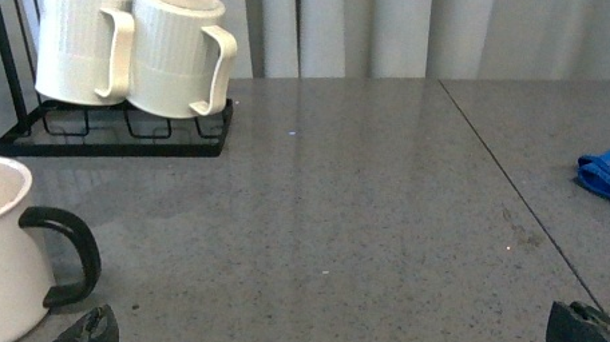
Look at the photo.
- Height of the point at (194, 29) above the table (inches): 5.1
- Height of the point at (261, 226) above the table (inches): 0.0
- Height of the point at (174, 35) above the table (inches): 4.9
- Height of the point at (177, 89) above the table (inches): 3.0
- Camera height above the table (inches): 9.0
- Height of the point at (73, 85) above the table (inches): 3.1
